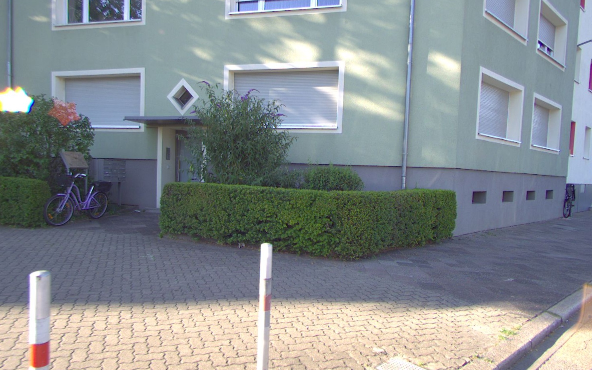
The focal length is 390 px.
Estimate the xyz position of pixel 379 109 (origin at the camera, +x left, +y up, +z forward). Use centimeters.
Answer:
(-201, 175, 975)

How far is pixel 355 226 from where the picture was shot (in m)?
6.43

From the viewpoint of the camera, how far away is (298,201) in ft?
21.3

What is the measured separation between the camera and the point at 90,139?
11.3 metres

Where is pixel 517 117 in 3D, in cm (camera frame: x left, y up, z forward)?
(-656, 192, 1233)

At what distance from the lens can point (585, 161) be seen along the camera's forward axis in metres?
18.9

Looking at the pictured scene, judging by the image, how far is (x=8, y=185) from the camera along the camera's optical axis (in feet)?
24.8

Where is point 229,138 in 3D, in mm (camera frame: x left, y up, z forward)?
(1273, 863, 7502)

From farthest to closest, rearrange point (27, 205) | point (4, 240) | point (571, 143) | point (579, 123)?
point (579, 123) > point (571, 143) > point (27, 205) > point (4, 240)

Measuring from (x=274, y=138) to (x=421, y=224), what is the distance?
11.2 ft

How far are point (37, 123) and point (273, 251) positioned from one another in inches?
234

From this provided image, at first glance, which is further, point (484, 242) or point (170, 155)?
point (170, 155)

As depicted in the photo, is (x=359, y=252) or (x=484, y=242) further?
(x=484, y=242)

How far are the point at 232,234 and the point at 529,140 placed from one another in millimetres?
10320

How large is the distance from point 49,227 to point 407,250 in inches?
284

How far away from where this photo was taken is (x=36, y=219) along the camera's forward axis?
767cm

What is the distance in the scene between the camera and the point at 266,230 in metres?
6.77

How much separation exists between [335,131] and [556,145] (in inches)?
367

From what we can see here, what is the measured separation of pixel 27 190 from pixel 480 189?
1093 cm

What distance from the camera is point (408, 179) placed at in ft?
31.9

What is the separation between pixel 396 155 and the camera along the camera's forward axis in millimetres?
9737

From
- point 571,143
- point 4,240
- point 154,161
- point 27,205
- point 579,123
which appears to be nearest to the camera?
point 4,240

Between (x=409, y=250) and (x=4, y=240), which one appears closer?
(x=4, y=240)
